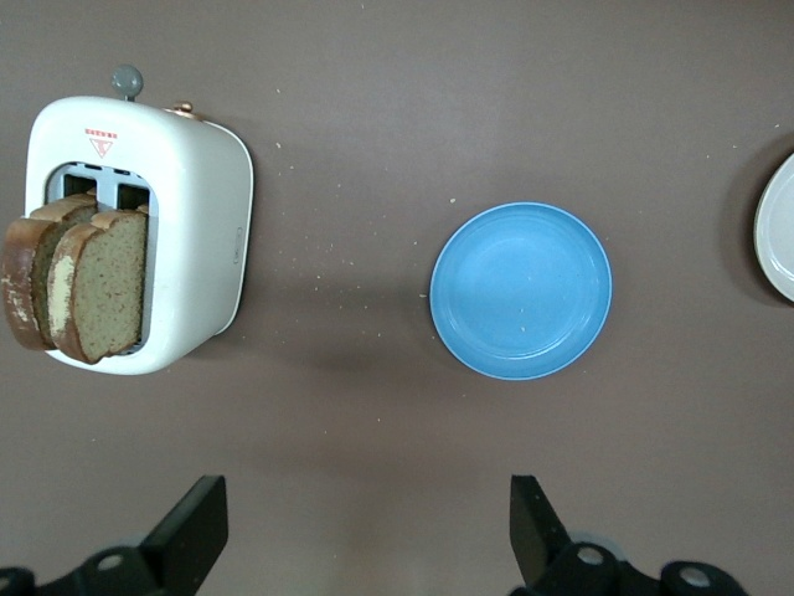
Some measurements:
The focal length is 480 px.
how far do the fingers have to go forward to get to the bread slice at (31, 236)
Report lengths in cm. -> 16.0
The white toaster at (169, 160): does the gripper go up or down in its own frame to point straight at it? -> up
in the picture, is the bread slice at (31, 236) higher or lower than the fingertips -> higher
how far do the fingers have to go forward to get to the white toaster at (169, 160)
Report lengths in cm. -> 21.4
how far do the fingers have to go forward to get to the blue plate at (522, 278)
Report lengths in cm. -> 38.1
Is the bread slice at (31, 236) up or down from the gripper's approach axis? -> up
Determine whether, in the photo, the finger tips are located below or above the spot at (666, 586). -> above
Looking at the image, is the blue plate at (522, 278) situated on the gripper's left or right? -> right
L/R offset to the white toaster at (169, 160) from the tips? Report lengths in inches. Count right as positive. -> -6.6
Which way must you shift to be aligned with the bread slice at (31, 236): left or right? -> left
